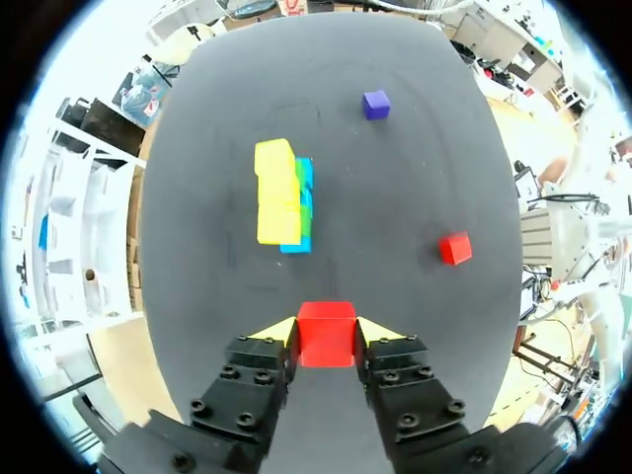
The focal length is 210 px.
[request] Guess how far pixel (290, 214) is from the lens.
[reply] Roughly 16.6 cm.
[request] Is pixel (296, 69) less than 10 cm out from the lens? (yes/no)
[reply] No
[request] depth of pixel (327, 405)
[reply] Looks like 24.0 cm.
